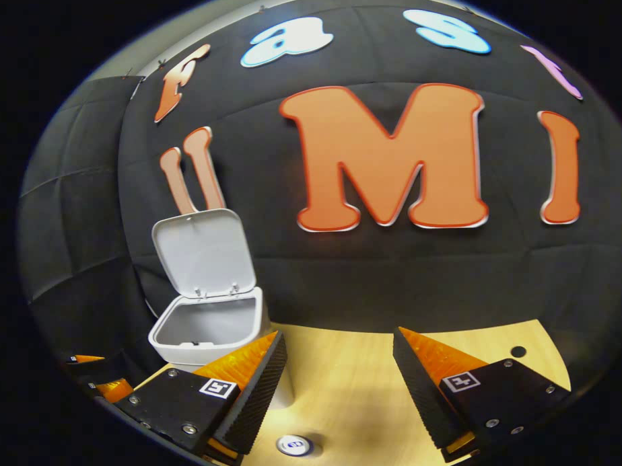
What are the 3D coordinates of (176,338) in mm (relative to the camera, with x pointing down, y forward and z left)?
(233, 323, 277)

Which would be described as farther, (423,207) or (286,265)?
(286,265)

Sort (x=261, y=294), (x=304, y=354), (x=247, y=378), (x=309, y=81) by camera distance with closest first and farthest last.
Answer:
(x=247, y=378) → (x=309, y=81) → (x=261, y=294) → (x=304, y=354)

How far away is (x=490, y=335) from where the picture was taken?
0.402 meters

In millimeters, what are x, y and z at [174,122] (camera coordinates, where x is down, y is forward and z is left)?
(-353, 443, 392)

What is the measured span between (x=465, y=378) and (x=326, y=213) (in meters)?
0.368

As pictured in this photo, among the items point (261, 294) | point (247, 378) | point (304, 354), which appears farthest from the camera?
point (304, 354)

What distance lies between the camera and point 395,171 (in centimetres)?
32.4

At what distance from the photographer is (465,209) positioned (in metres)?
0.309

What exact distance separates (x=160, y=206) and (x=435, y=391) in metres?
0.787

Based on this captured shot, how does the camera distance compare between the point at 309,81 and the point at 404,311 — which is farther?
the point at 404,311

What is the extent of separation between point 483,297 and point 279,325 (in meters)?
0.620

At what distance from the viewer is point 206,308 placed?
436 millimetres

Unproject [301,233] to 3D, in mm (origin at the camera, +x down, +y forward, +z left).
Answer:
(2, 445, 20)

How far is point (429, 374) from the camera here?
70 mm

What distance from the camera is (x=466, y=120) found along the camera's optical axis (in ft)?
0.792

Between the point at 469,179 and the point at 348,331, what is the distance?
556 mm

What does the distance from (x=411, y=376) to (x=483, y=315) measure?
52.1cm

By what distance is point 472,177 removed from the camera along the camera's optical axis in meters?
0.279

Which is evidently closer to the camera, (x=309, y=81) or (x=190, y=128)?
(x=309, y=81)

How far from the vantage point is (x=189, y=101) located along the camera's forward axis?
401 millimetres

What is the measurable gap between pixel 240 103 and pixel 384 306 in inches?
24.23

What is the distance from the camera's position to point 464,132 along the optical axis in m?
0.252
